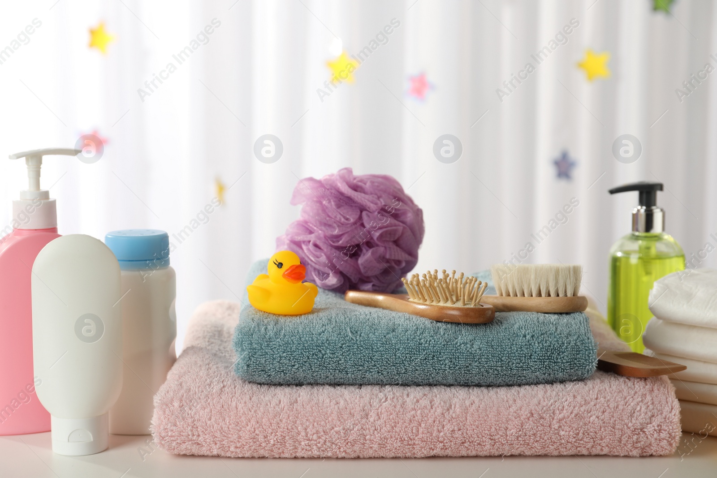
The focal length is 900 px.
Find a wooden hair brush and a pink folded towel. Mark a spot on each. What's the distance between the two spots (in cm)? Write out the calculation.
Wooden hair brush: at (433, 298), depth ~ 66.7 cm
Pink folded towel: at (399, 412), depth ~ 61.9 cm
Gap across the image ~ 8.0 cm
Depth gap = 66.7 - 61.9 = 4.8 cm
Total distance = sqrt(gap across the image**2 + depth gap**2) = sqrt(8.0**2 + 4.8**2) = 9.3 cm
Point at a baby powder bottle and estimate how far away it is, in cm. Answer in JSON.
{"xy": [143, 324], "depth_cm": 67.3}
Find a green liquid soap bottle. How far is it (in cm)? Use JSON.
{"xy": [639, 264], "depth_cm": 79.1}
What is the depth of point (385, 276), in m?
0.814
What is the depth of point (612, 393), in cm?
62.7
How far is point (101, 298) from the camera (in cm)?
62.4
